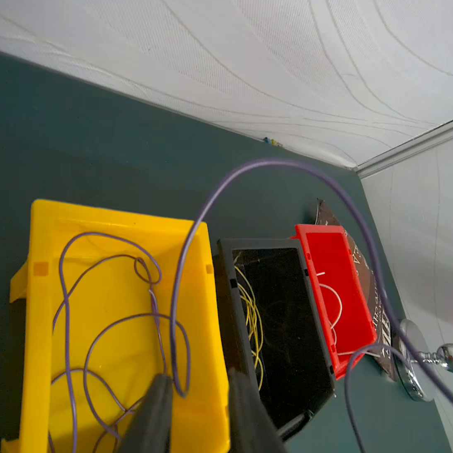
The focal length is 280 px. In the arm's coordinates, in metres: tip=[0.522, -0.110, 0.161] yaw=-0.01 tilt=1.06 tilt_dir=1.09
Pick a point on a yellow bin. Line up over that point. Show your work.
Yellow bin: at (109, 296)
Where the gripper would land: (73, 378)
Offset right in the picture ≈ 0.019 m
Offset up in the picture ≈ 0.056 m
Picture right, in the arm's axes = (cos(yaw), sin(yaw)) = (cos(-0.01), sin(-0.01)) = (1.000, -0.010)
Picture up, in the arm's axes = (-sin(yaw), cos(yaw)) = (0.010, 1.000)
Move = offset right × picture right + offset up × picture up = 0.019 × (1.000, -0.010) + 0.056 × (0.010, 1.000) = (0.020, 0.056) m
Goal = tip + move = (0.522, -0.110) + (0.020, 0.056) = (0.542, -0.054) m
Length of the move = √(0.020² + 0.056²) = 0.059 m
Lined up to begin with (within 0.02 m)? 0.059 ≥ 0.02, so no
